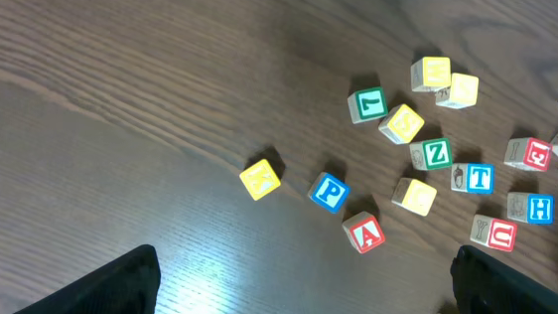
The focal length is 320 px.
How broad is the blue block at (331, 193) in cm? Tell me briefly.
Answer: About 3.1 cm.
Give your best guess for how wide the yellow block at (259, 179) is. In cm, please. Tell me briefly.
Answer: About 3.1 cm.
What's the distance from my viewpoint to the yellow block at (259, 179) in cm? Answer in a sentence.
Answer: The yellow block at (259, 179) sits about 31.5 cm away.
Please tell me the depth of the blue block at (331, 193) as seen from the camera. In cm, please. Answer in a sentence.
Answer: The blue block at (331, 193) sits about 32.2 cm away.
